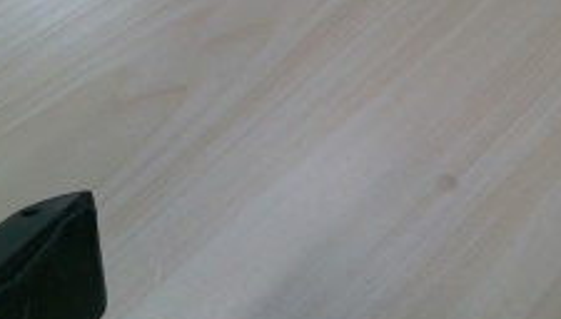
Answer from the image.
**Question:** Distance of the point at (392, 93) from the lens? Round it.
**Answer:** 19 cm from the camera.

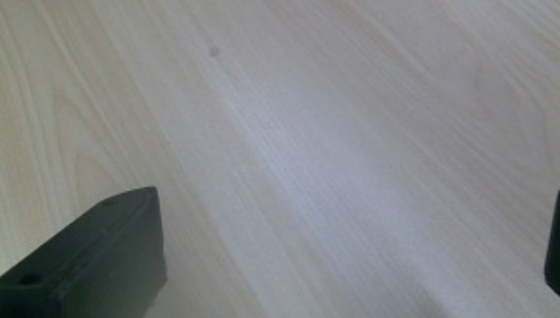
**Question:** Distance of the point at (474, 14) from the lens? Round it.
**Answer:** 21 cm from the camera.

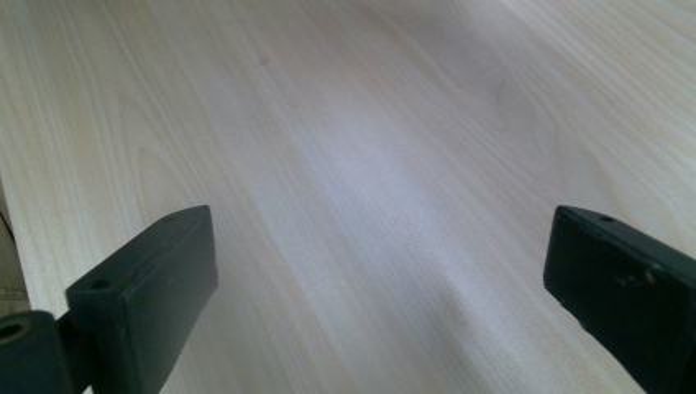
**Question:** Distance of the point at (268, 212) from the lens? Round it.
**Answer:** 17 cm from the camera.

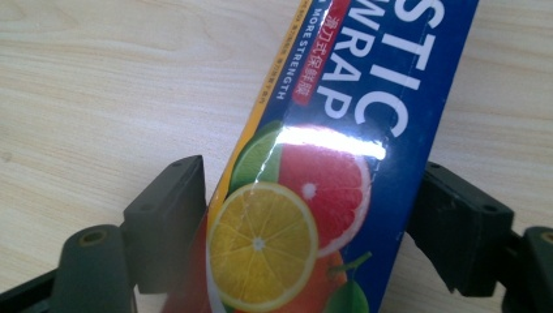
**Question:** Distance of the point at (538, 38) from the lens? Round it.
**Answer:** 13 cm from the camera.

